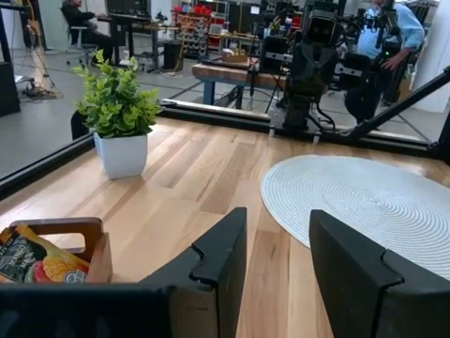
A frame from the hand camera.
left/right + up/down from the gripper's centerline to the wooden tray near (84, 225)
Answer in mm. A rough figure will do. 162 mm left and 80 mm down
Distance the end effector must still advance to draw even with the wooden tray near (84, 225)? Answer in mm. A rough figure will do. 135 mm
